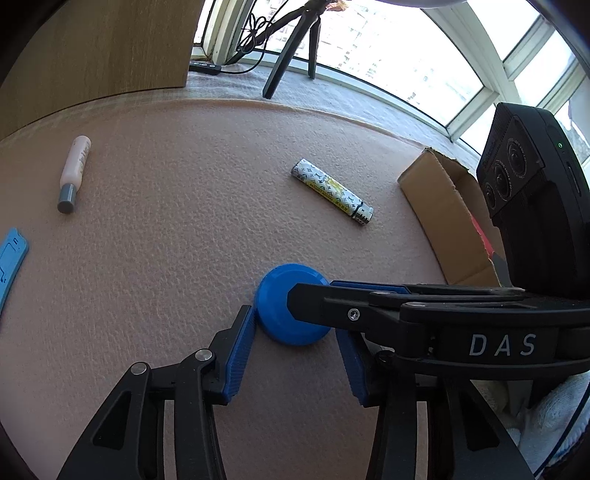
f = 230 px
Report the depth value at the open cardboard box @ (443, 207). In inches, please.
8.7 inches

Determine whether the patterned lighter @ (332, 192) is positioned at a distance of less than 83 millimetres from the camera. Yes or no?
no

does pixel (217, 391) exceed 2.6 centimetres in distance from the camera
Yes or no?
yes

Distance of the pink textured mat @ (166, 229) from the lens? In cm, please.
13.6 centimetres

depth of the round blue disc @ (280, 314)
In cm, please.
12.7 centimetres

